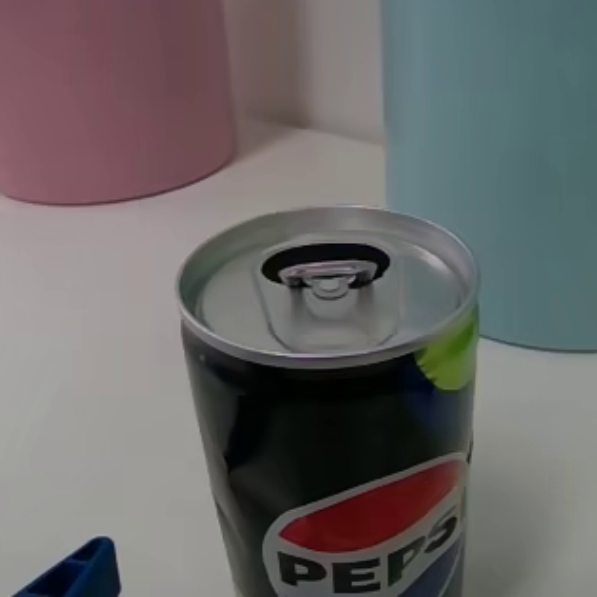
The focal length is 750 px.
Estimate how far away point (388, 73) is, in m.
0.275
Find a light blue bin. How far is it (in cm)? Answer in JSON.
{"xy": [592, 2], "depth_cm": 21.4}
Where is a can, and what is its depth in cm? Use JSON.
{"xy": [335, 392], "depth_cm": 11.3}
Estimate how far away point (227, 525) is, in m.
0.142
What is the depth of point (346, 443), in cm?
11.8
